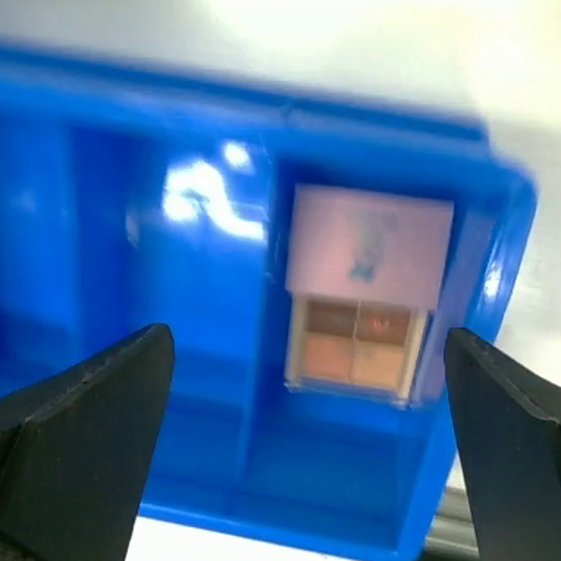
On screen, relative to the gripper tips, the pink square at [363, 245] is higher.
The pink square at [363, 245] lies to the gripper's right.
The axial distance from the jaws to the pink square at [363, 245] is 9.8cm.
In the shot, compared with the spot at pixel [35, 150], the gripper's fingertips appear lower.
